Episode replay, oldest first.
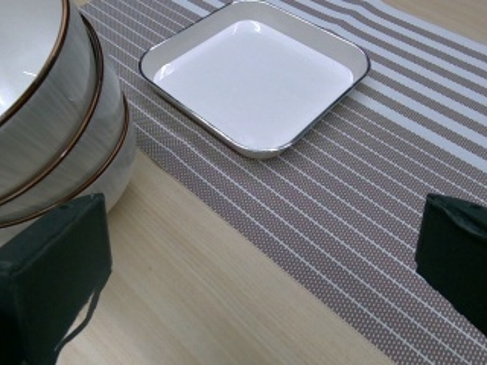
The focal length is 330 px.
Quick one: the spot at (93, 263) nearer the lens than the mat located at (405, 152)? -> yes
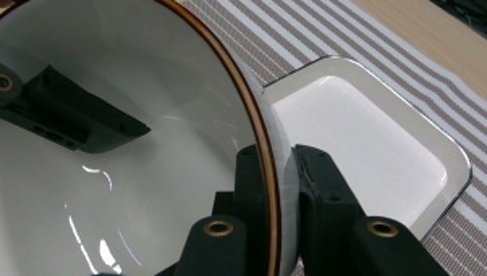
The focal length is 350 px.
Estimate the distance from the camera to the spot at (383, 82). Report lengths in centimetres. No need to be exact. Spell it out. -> thirty centimetres
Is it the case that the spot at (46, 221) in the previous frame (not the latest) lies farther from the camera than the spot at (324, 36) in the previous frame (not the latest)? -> no
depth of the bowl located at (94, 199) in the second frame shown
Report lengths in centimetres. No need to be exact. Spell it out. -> fifteen centimetres
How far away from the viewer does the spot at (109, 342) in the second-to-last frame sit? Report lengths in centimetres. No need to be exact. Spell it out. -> seventeen centimetres
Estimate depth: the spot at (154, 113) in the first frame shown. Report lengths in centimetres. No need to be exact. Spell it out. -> twenty-six centimetres
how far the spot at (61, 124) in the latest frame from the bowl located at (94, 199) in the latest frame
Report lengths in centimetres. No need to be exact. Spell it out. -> six centimetres
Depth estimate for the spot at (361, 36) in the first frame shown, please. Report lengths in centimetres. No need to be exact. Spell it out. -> thirty-two centimetres
